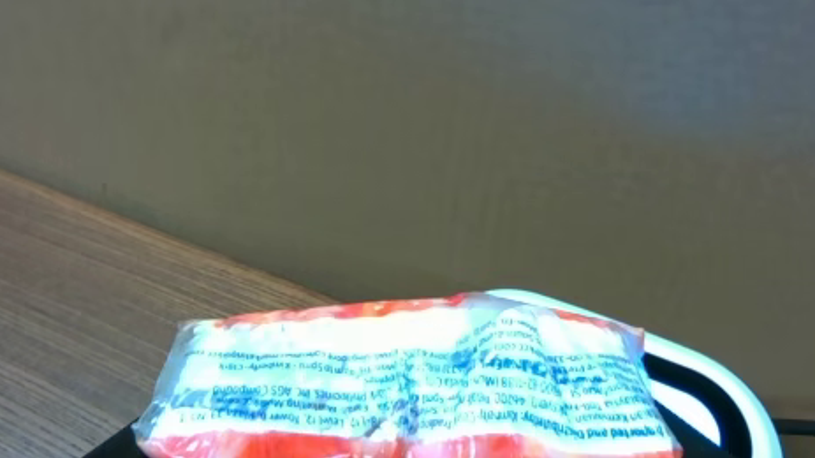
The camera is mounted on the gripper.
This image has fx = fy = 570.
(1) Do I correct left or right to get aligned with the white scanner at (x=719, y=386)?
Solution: right
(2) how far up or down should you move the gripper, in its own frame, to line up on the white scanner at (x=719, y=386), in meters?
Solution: down 0.043 m
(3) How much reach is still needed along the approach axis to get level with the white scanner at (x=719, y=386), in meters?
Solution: 0.048 m
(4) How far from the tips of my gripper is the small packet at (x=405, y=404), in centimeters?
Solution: 3.3 cm
